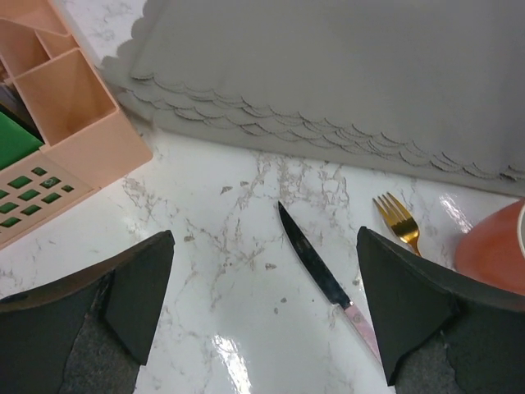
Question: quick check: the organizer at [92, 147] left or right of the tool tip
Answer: Left for the organizer at [92, 147].

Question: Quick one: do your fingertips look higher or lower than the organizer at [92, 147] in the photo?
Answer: The fingertips are lower in the photo.

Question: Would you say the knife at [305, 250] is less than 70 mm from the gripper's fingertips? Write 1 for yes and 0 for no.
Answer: 0

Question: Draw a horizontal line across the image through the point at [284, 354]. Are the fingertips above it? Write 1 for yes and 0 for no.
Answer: 1.

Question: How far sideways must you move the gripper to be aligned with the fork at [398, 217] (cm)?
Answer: Close to 13.2 cm to the right.

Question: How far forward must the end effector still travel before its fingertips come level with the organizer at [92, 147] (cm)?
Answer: Approximately 13.2 cm.

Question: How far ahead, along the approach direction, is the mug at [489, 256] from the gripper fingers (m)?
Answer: 0.045 m in the pointing direction.

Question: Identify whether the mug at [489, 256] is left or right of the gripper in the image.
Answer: That's right.

